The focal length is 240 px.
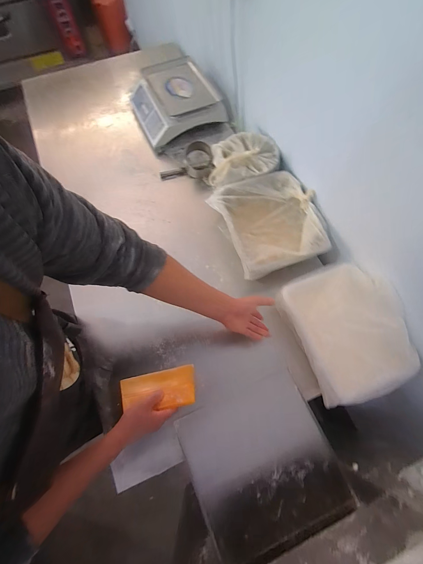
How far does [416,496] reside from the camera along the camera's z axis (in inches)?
15.64

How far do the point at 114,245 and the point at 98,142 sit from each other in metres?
0.99

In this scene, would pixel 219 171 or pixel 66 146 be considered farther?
pixel 66 146

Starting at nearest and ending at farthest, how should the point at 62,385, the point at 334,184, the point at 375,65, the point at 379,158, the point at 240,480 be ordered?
the point at 62,385 < the point at 240,480 < the point at 375,65 < the point at 379,158 < the point at 334,184

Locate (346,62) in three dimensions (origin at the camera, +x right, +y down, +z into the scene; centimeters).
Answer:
(53.9, -87.7, 103.1)

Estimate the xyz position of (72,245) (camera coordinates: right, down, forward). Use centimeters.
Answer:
(-16.4, -4.2, 28.8)

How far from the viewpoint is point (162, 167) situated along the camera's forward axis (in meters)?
1.01

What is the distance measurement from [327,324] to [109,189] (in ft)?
2.95

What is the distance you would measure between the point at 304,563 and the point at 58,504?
40.2 cm

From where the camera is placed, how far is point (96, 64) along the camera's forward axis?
1.33 meters

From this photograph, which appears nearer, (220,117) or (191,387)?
(191,387)

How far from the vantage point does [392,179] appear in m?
1.34

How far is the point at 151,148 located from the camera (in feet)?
3.46

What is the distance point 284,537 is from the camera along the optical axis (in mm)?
548

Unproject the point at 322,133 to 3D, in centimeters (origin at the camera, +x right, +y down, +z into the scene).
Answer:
(57.2, -76.6, 131.4)

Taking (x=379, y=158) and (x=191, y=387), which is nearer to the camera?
(x=191, y=387)

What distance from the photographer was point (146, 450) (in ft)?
2.12

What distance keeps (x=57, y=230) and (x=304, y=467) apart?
0.74 metres

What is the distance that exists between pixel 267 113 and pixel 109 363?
1.38 metres

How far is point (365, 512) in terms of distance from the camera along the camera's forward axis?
41.2cm

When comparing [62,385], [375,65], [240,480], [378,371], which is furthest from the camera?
[375,65]

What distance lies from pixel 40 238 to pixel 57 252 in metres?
0.02

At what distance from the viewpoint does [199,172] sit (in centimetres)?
96.4
